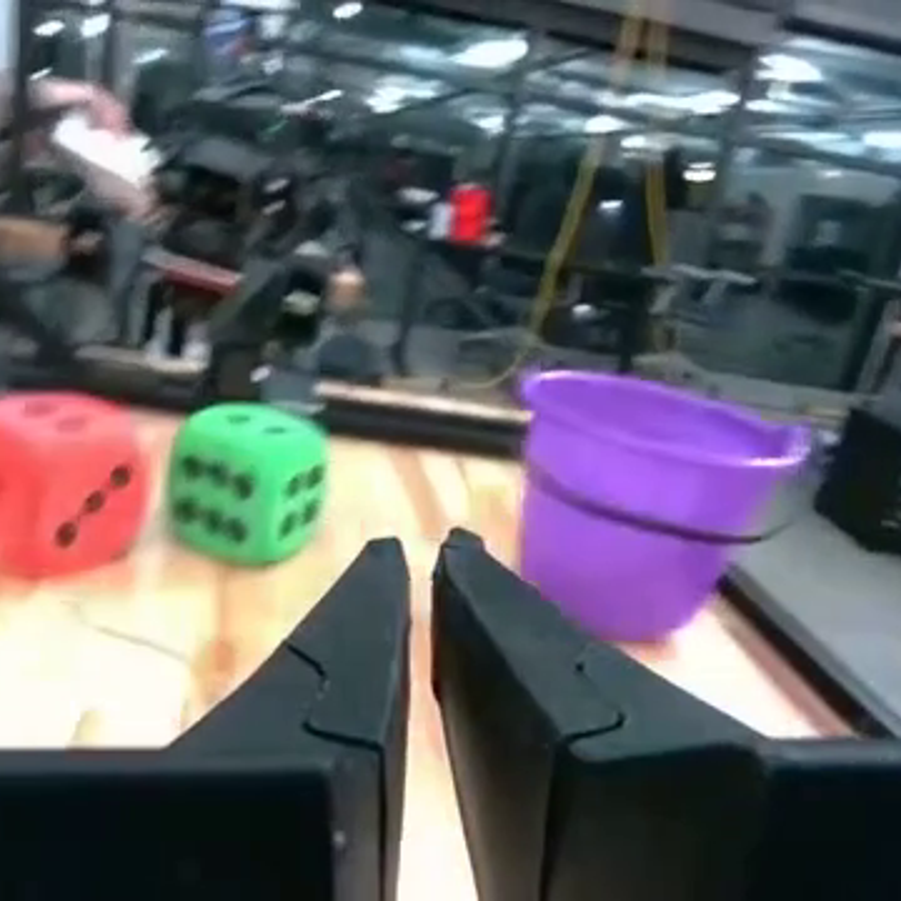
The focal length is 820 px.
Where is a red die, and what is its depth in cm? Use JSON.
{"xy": [51, 474], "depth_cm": 42.7}
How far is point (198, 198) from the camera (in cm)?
56.1
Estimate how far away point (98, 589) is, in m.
0.452
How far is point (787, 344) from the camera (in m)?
4.818
